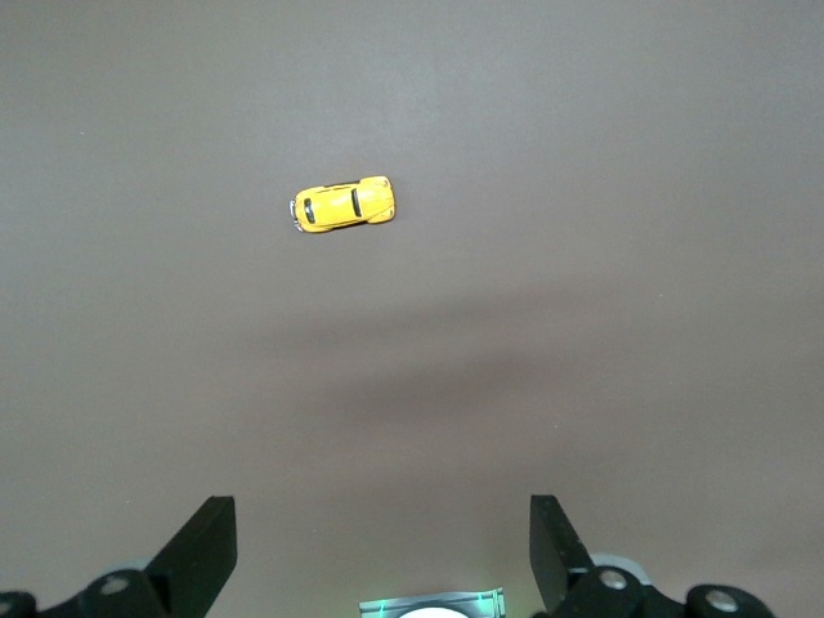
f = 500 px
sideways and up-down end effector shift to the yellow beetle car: left 3.4 in, up 5.5 in
